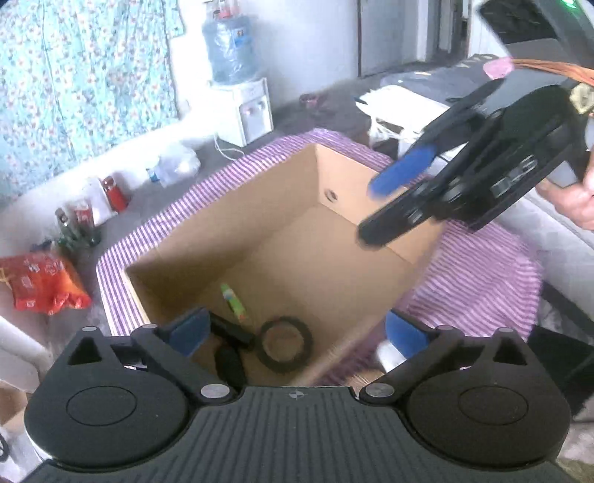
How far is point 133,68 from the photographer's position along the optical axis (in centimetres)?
85.8

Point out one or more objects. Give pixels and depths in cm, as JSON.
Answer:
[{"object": "cardboard box", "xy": [334, 175], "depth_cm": 35.6}]

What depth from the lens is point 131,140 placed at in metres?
1.075

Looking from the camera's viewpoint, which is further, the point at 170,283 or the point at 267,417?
the point at 170,283

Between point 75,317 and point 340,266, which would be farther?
point 75,317

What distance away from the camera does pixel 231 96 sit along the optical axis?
3.801 ft

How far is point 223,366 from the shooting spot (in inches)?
10.22

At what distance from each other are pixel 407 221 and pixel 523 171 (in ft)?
0.272

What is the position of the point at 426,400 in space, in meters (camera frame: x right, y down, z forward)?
(0.030, 0.037, 0.054)

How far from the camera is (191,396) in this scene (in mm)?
59

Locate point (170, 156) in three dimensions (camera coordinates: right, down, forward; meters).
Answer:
(-0.635, -0.437, 1.192)

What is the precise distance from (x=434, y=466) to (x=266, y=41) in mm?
1666

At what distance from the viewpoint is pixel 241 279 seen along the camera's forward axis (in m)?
0.336

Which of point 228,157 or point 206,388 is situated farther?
point 228,157

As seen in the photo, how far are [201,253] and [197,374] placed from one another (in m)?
0.250

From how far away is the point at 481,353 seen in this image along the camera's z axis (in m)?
0.069

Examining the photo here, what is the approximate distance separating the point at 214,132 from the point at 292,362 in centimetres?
138.5

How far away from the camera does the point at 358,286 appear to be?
0.321 metres
